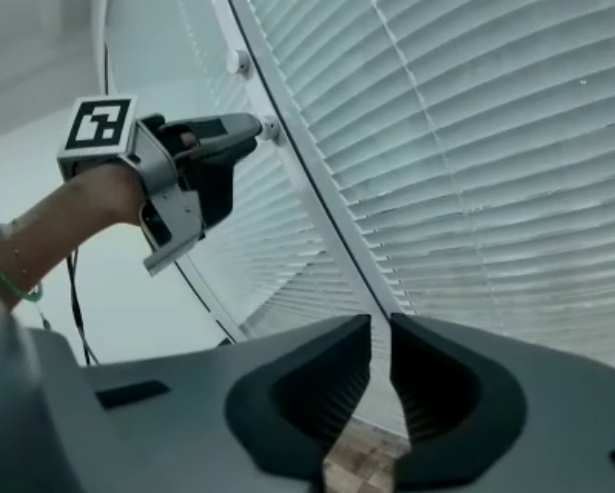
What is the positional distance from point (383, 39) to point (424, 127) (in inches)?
3.88

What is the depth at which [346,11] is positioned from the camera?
0.546 ft

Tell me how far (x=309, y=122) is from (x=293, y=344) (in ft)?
0.898

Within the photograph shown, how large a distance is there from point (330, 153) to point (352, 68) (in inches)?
4.23

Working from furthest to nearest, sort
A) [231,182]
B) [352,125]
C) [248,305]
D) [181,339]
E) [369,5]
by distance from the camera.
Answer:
[181,339] > [248,305] > [231,182] > [352,125] > [369,5]

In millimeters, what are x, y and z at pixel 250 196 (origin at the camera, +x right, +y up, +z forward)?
(-119, 99, 483)

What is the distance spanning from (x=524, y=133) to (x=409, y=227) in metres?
0.165

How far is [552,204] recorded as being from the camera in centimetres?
13.2

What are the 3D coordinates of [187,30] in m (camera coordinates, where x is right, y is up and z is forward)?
(-0.292, 0.429, 0.367)

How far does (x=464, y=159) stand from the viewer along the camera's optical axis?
173 mm

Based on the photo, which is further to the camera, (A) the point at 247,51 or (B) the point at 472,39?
(A) the point at 247,51

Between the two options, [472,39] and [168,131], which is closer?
[472,39]

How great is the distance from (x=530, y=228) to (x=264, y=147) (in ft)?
1.264

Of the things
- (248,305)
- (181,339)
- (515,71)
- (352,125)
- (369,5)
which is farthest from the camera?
(181,339)

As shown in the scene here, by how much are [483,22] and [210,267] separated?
1132 mm

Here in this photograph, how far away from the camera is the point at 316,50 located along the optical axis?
214 millimetres

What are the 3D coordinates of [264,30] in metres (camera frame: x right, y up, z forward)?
(-0.080, 0.284, 0.244)

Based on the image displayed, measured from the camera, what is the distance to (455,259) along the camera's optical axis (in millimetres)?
239

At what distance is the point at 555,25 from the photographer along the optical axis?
57 millimetres

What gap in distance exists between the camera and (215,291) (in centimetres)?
124.0

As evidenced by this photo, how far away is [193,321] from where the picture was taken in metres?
2.336

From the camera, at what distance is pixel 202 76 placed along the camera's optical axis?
1.315 ft

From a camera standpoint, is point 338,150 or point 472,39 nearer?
point 472,39
